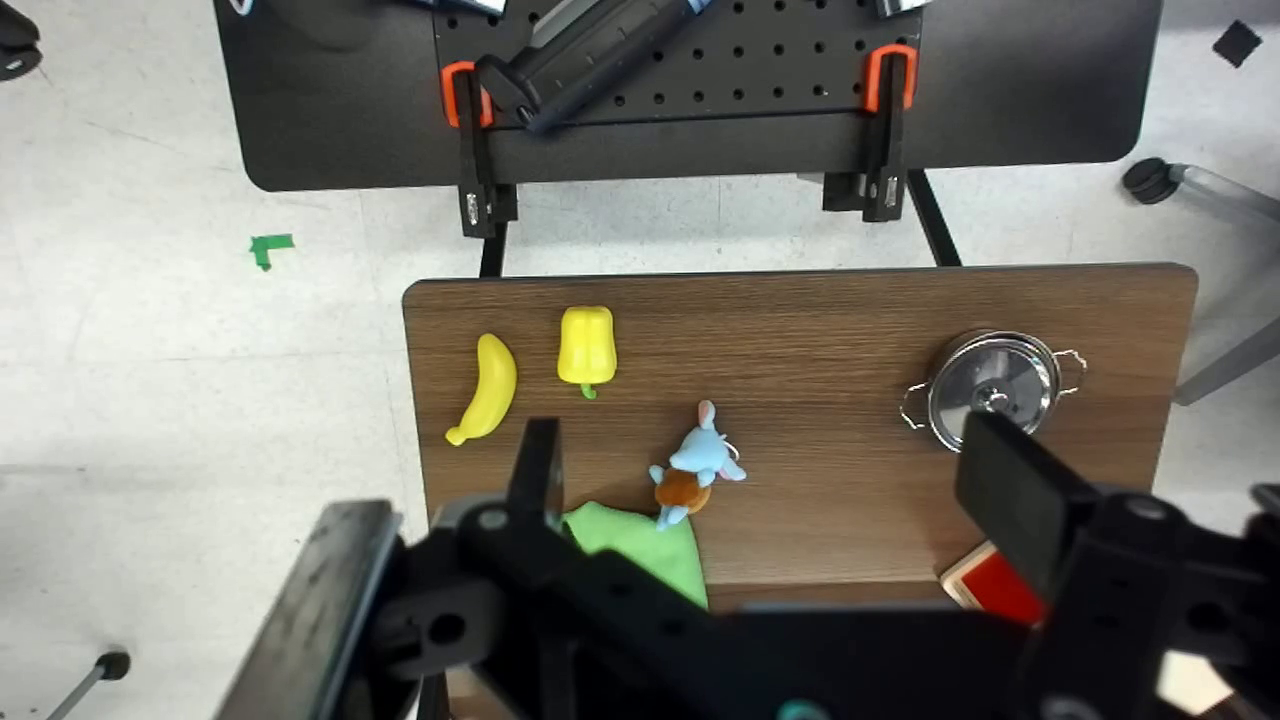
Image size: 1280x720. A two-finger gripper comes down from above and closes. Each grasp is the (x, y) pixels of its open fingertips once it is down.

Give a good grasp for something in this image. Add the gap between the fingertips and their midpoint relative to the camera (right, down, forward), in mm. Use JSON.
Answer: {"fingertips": [[465, 385], [521, 406]], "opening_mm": 48, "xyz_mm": [-119, 29, 594]}

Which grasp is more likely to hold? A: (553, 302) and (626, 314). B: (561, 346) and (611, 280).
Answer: A

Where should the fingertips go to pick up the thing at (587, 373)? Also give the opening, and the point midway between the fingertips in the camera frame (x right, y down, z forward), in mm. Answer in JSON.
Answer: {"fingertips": [[548, 336], [628, 337]], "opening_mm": 62, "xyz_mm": [-40, -18, 565]}

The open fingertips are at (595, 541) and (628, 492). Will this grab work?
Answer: Yes

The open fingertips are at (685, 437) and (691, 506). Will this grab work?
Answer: No

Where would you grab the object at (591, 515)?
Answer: [[645, 485], [704, 521]]

